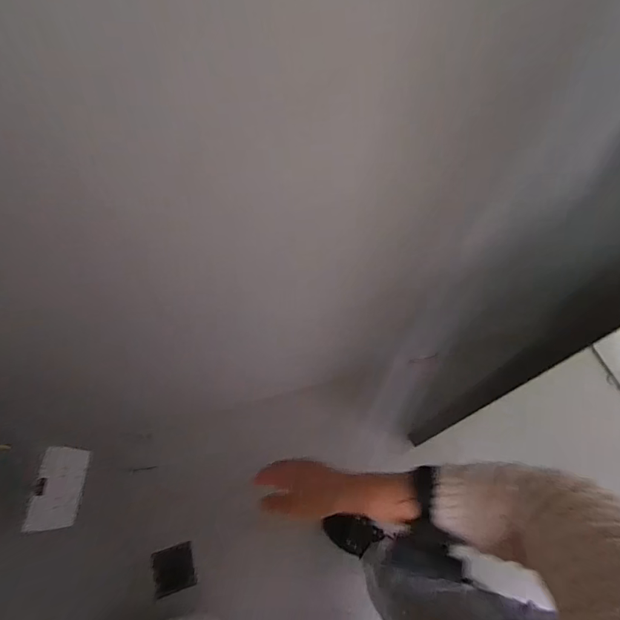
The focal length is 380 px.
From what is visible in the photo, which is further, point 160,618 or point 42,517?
point 160,618

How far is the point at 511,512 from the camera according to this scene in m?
0.326

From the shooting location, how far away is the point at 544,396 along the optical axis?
115.7 centimetres

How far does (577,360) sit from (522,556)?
1063 mm

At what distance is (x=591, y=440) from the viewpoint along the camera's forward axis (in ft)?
3.578

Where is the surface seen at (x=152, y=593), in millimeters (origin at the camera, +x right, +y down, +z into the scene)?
(-380, 684, 907)

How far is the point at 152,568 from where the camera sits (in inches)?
35.96

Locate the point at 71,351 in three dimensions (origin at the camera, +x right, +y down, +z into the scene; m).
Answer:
(-0.397, 0.069, 0.625)

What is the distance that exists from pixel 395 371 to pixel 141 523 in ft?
2.420

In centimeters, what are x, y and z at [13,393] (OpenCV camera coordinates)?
(-40.1, 11.3, 50.9)

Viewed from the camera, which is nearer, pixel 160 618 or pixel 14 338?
pixel 14 338

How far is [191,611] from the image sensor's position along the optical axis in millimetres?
933

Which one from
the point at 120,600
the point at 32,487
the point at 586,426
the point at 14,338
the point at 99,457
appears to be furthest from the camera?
the point at 586,426

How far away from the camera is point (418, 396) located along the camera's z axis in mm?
1083

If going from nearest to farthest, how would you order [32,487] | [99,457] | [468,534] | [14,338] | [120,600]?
1. [468,534]
2. [14,338]
3. [32,487]
4. [99,457]
5. [120,600]

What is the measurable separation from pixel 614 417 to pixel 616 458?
11.2 centimetres

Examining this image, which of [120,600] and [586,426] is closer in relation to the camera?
[120,600]

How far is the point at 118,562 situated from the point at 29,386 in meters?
0.553

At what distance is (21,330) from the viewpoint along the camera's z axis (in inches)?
19.96

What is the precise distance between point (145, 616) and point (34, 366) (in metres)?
0.738

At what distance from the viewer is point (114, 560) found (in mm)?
844

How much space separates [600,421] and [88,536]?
4.460 ft

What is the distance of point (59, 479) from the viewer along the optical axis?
599mm
